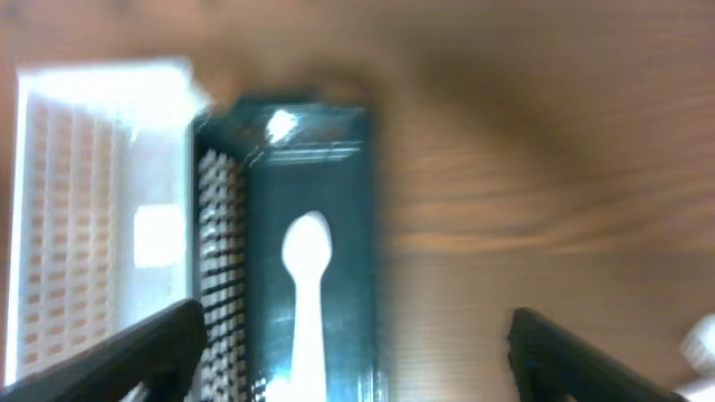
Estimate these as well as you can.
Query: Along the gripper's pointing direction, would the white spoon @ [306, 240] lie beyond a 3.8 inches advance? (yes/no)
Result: yes
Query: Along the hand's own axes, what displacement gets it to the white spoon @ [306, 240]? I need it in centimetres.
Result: left 4.3 centimetres, down 9.3 centimetres and forward 20.1 centimetres
